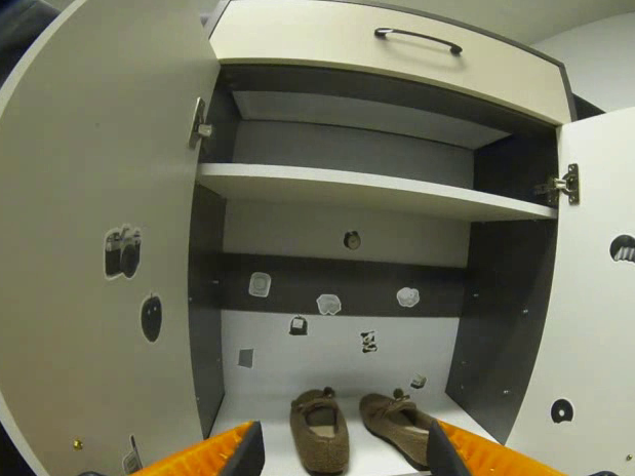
(1) I'd like the distance from the camera to the shoe cabinet at pixel (368, 187). Measure in cm. Tell me briefly.
Solution: The depth is 37.1 cm.
(2) What is the distance between the camera and pixel (412, 391)? Measure in cm. Tell me briefly.
Solution: That's 60.2 cm.
(3) Work out how far pixel (601, 403) is from the camera's viewpoint. Measure in cm. Tell me briefly.
Solution: Approximately 22.0 cm.
(4) Give me the depth of pixel (471, 409). Measure in cm. Tell me briefly.
Solution: That's 49.0 cm.
(5) Tell me the distance from the camera to pixel (243, 63). Measure in cm. Tell me briefly.
Solution: Estimated at 33.4 cm.
(6) Quick one: pixel (152, 441) or pixel (379, 109), which is farther out from the camera? Tell me briefly.
Solution: Pixel (379, 109) is more distant.
(7) Along the viewing direction, how far away is pixel (495, 147)? Measure in cm. Tell me briefly.
Solution: Looks like 53.3 cm.
